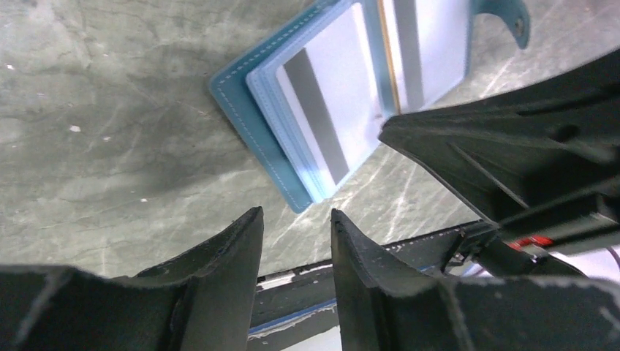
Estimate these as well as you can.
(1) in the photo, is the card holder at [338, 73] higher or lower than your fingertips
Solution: In the photo, the card holder at [338, 73] appears higher than the fingertips.
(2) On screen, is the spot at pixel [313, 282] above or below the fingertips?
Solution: The spot at pixel [313, 282] appears below the fingertips in the photo.
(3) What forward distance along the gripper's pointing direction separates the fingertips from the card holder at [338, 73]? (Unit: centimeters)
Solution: 5.3 cm along the approach axis.
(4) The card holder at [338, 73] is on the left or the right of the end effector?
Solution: Right, as far as I can tell.
